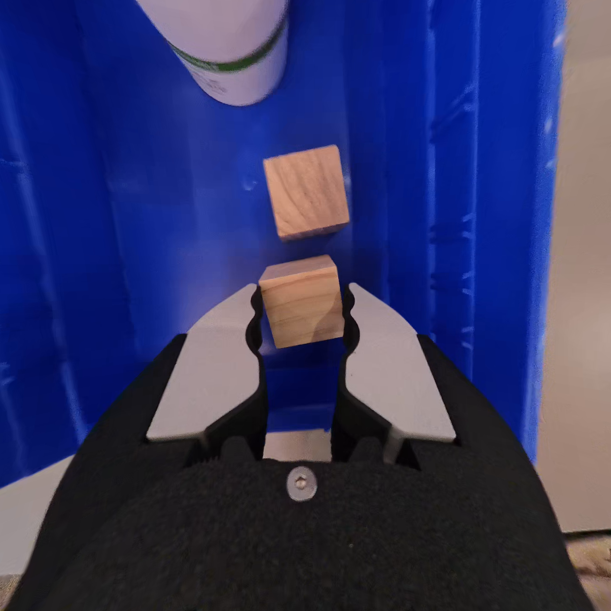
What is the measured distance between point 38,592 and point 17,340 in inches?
4.70

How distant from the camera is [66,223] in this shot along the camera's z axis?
0.139 metres

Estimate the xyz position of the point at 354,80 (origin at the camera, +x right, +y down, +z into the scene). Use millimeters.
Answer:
(31, -143, 163)

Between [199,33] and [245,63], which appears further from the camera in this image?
[245,63]

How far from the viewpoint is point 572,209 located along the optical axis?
0.585 ft

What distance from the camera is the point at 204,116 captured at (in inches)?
6.43

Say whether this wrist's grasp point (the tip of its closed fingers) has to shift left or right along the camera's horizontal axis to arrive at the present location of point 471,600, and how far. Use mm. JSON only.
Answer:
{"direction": "right", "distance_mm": 25}

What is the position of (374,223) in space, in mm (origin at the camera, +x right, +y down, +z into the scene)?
(47, -56, 176)

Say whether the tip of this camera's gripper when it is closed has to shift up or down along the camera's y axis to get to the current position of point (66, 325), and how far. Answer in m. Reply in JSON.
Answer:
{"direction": "down", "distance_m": 0.020}

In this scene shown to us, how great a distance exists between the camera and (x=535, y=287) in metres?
0.082

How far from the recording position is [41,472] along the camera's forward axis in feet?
0.654

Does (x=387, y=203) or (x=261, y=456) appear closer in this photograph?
(x=387, y=203)

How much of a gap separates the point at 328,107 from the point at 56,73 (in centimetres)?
15.2

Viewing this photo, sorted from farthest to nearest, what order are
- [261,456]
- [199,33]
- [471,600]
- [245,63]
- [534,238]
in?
[261,456] → [245,63] → [199,33] → [534,238] → [471,600]

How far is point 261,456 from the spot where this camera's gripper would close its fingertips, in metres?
0.139

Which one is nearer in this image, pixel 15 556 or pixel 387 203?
pixel 387 203

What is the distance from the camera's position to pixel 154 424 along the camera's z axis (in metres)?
0.063

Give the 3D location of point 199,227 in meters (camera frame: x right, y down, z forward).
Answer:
(-0.072, -0.053, 0.174)

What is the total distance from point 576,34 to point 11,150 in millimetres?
324

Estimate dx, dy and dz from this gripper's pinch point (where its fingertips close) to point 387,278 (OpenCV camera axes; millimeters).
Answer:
(59, -10, 37)

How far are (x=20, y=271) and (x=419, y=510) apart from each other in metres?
0.175

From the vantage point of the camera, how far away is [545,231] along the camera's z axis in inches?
3.12

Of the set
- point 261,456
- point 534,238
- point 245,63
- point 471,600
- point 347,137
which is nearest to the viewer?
point 471,600

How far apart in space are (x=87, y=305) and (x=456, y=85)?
213mm

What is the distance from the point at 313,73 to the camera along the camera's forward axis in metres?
0.162

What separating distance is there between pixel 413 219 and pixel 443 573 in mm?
141

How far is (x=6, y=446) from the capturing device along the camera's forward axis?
0.361 ft
